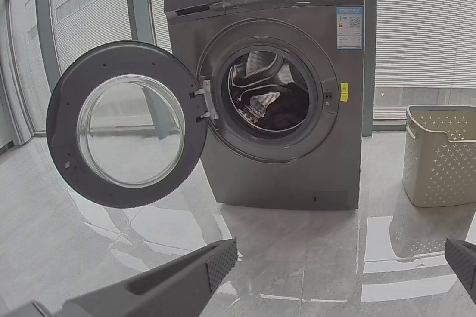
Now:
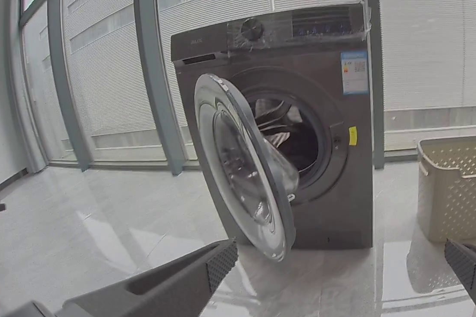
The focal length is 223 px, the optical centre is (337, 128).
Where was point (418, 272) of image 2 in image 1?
[401, 237]
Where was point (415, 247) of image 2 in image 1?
[400, 212]
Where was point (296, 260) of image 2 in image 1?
[282, 220]
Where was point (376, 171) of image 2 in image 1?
[364, 137]
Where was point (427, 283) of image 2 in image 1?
[409, 248]
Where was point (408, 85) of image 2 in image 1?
[399, 56]
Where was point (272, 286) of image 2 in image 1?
[258, 244]
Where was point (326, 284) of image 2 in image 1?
[311, 244]
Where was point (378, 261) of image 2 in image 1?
[362, 223]
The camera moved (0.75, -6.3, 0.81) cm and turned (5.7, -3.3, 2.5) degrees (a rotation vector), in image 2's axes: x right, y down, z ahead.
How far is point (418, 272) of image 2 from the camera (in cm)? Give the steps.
In image 1: (401, 237)
Lens distortion: too large to triangulate
Depth by eye ~ 66.0 cm
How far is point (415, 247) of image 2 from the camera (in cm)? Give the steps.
In image 1: (400, 212)
Lens distortion: too large to triangulate
Depth by eye ~ 76.9 cm
